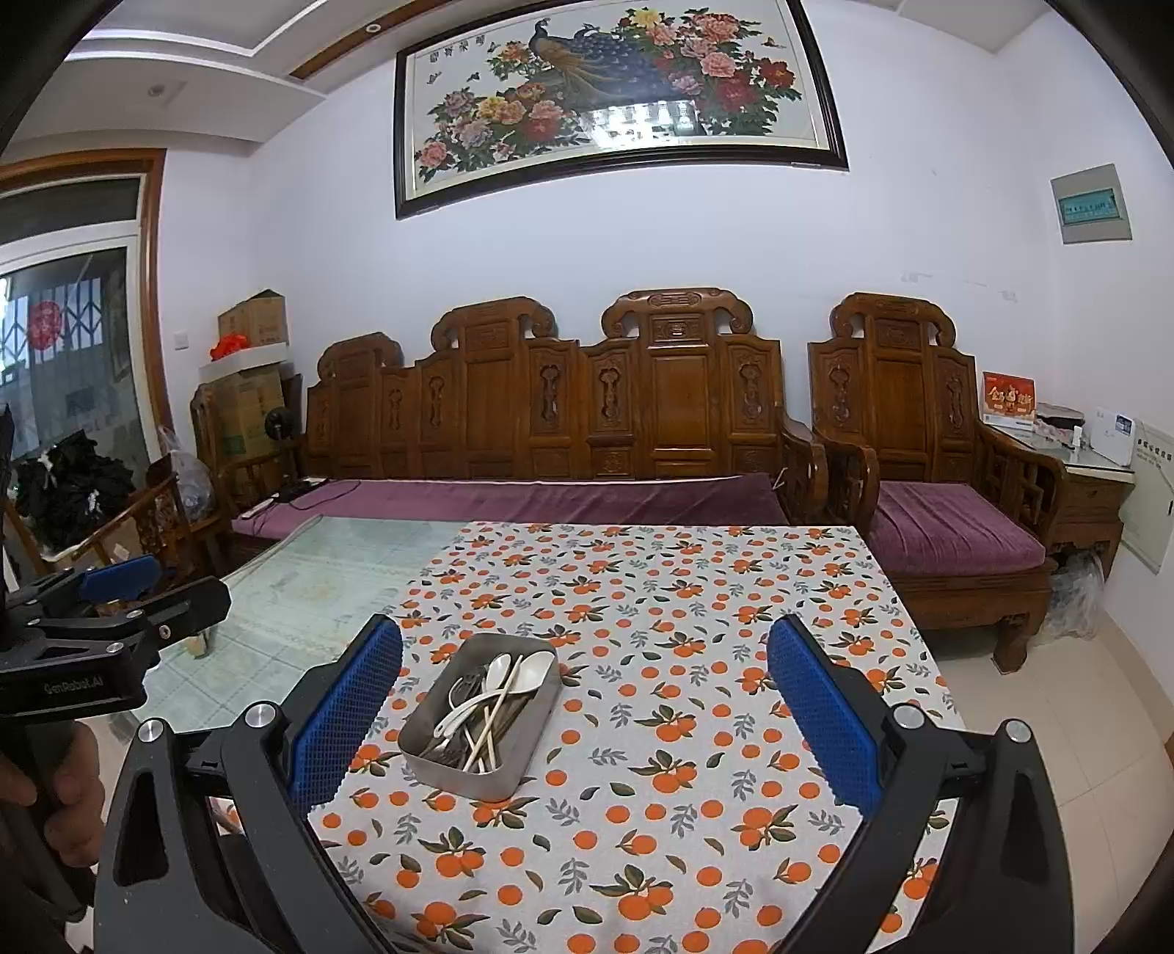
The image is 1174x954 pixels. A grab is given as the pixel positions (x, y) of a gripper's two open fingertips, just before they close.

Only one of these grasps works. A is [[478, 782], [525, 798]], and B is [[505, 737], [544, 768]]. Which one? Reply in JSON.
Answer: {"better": "B", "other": "finger_hits_object"}

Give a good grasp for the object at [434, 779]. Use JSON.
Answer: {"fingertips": [[500, 748], [546, 760]]}

